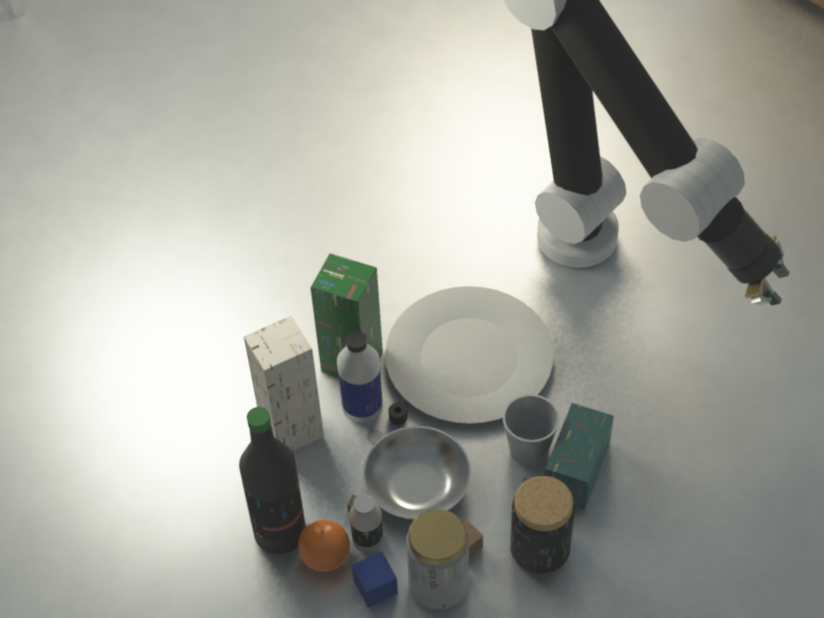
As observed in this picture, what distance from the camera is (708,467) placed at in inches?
89.44

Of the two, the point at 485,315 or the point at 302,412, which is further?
the point at 485,315

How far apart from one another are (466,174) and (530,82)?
247mm

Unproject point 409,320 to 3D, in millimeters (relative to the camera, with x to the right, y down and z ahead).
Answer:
(-3, 18, 2432)

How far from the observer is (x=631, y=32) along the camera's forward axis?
283.1 centimetres

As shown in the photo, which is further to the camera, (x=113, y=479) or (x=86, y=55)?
(x=86, y=55)

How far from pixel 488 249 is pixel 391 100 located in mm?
378

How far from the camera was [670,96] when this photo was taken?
8.961 ft

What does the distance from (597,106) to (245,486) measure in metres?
1.03

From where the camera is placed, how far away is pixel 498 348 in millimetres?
2406

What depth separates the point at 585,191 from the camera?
240.5cm

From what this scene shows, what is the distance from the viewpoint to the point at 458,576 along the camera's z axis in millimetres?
2083

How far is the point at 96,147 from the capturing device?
105.99 inches

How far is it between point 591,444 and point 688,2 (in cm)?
104.5

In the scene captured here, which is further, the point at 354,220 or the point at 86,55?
the point at 86,55

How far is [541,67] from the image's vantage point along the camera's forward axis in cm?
225.6

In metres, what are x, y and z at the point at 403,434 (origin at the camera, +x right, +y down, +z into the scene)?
(-0.012, 0.186, 2.287)
